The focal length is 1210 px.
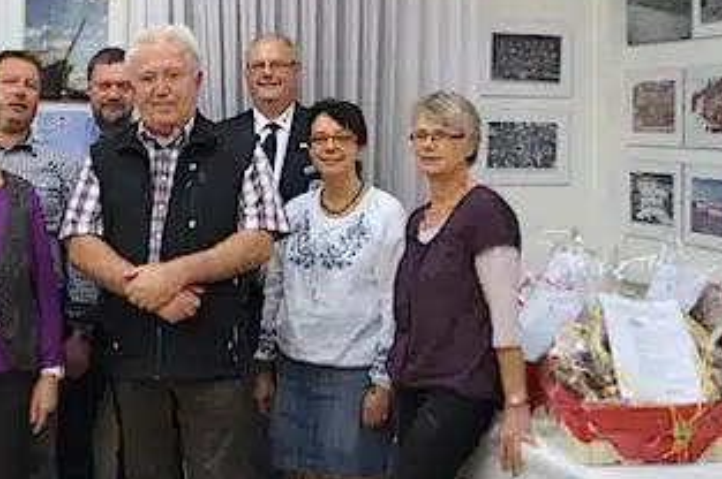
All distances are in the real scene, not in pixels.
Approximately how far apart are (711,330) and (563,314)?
347mm

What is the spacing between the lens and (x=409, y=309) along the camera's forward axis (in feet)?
9.95

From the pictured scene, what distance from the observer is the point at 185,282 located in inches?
113

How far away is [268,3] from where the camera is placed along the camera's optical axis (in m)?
4.27

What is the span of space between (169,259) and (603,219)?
7.83ft

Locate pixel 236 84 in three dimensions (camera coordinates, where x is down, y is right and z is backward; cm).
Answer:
(-55, -44, -424)

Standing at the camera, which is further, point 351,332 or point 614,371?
point 351,332

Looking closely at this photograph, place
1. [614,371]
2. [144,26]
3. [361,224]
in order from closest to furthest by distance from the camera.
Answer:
[614,371] → [361,224] → [144,26]

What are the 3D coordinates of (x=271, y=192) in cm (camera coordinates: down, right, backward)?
(-12, -23, -304)

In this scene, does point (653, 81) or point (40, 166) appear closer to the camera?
point (40, 166)

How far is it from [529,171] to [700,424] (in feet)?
7.10

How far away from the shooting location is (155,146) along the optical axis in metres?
2.97

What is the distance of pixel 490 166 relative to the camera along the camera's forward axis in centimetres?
475

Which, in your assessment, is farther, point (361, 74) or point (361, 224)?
point (361, 74)

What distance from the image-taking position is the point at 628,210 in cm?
469

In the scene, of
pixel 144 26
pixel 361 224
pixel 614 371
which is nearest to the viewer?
pixel 614 371

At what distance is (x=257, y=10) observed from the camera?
426cm

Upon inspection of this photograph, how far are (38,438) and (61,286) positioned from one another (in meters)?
0.43

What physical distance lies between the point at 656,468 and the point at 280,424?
1.15 metres

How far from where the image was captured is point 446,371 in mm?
2932

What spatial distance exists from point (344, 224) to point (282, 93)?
2.29 ft

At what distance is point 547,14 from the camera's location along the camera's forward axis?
188 inches

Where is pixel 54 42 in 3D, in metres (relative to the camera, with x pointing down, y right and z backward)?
(-0.69, -1.08, -4.16)
